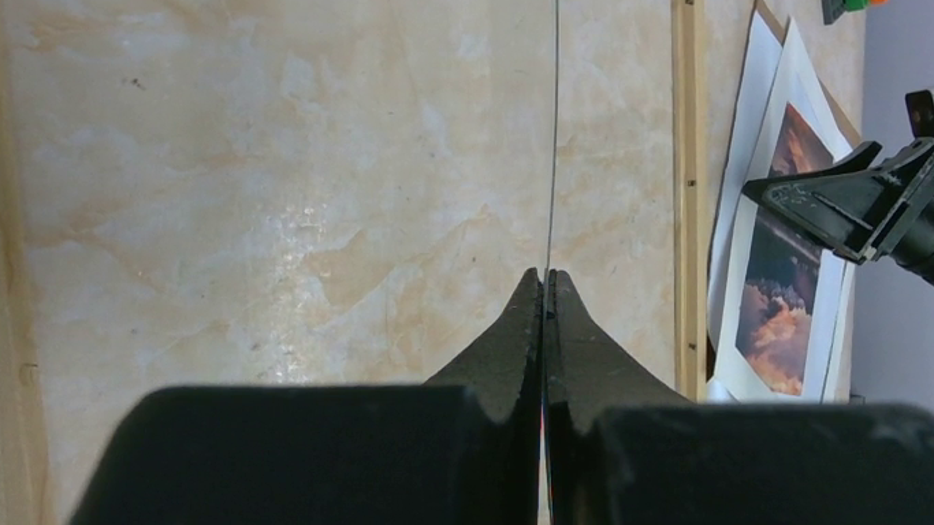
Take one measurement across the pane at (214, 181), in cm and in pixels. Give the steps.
Physical size: about 22.7 cm
Opposite edges: (25, 202), (551, 145)
Size in pixels = sqrt((551 - 25)^2 + (202 - 145)^2) = 529 px
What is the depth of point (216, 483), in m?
0.03
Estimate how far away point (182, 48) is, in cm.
19.6
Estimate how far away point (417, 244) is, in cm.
27.2
